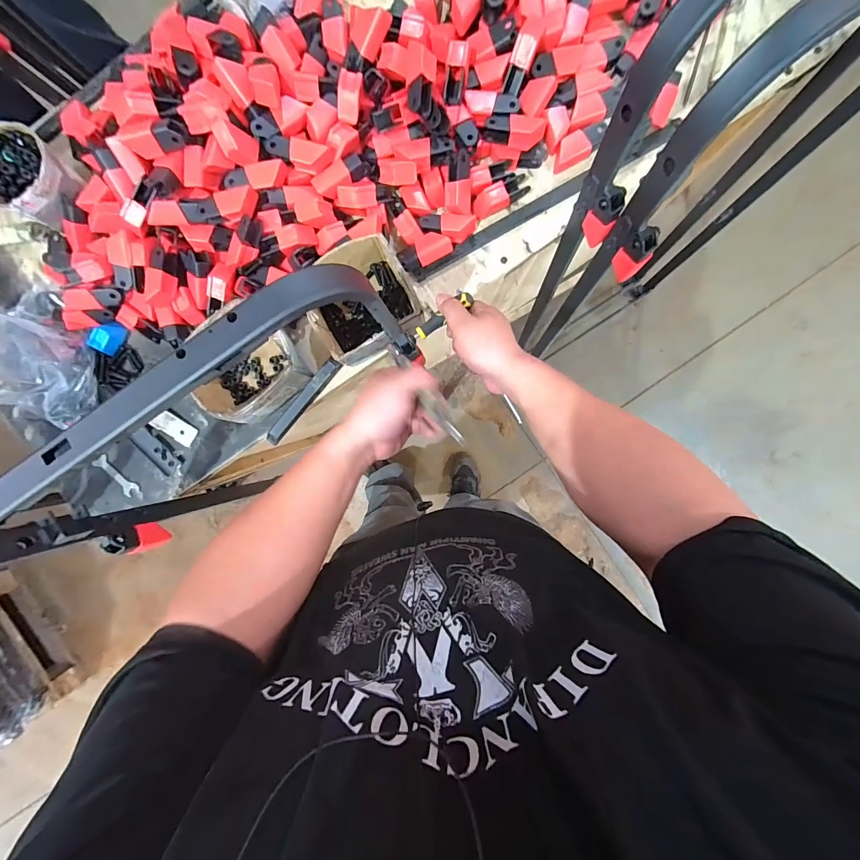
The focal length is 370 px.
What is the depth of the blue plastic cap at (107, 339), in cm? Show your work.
Opposite edges: (85, 339), (128, 339)
Actual span ≈ 6.8 cm
Span in pixels = 128 - 85 = 43 px
Depth = focal length × actual span / span in pixels = 370 × 6.8 / 43 = 58.5 cm
